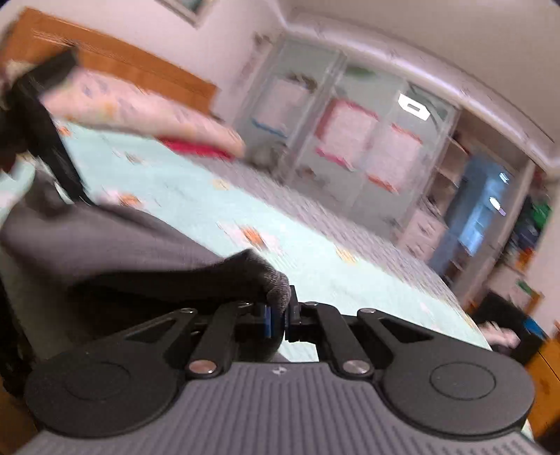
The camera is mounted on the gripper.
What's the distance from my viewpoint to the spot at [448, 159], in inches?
94.5 in
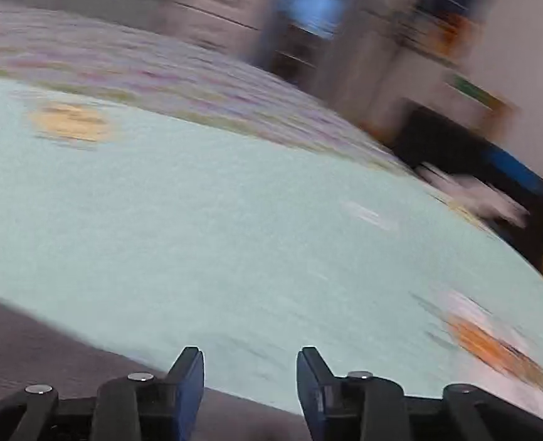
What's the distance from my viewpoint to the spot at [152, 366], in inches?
7.2 in
